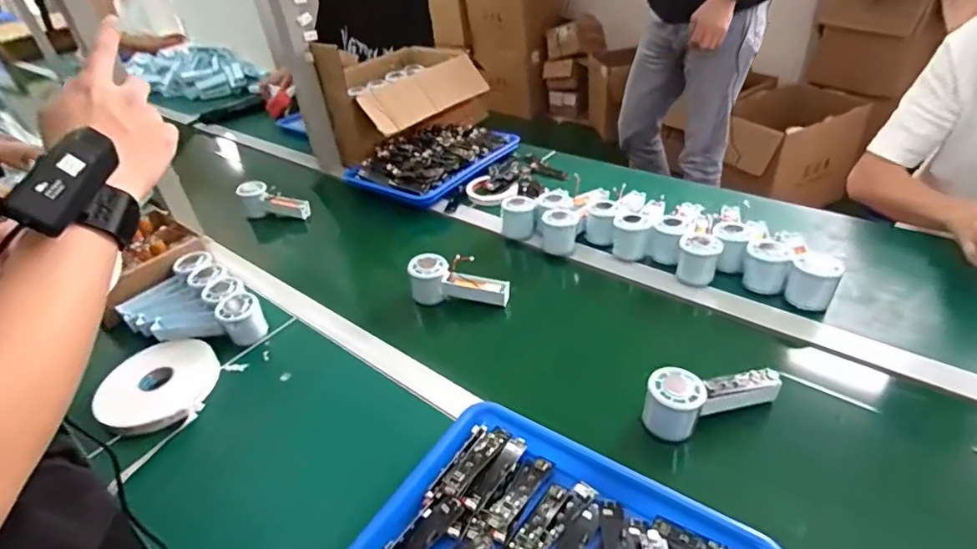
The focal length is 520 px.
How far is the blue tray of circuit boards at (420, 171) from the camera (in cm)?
117.1
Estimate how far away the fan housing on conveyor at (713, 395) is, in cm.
58.3
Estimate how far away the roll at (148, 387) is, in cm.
70.0
